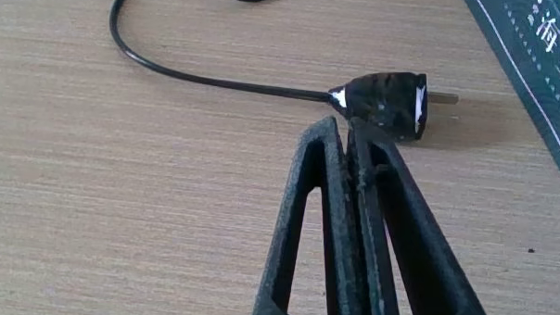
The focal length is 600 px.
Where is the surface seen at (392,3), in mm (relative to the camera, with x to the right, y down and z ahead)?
(64, -87, 335)

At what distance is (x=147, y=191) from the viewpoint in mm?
263

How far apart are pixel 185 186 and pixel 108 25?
115mm

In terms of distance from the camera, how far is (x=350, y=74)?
0.305m

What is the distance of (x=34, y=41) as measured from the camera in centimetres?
31.8

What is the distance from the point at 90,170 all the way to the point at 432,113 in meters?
0.164

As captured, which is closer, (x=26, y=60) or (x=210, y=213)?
(x=210, y=213)

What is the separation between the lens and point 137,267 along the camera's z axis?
0.793 ft

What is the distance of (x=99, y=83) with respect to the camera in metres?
0.300

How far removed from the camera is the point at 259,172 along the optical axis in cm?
26.8

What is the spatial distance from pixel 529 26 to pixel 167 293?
0.204 meters

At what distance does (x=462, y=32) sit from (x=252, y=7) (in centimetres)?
11.6

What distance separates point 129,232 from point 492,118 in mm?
180

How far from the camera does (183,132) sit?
282 millimetres

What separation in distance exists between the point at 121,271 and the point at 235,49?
0.132 meters

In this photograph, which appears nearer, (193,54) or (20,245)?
(20,245)

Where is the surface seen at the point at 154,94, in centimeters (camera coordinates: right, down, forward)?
(-6.2, -3.1, 29.5)

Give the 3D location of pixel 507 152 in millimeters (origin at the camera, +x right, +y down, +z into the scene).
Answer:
(107, -2, 279)

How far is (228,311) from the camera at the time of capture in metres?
0.231

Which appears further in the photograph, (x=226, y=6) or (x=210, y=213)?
(x=226, y=6)

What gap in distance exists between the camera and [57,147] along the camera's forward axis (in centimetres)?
27.7
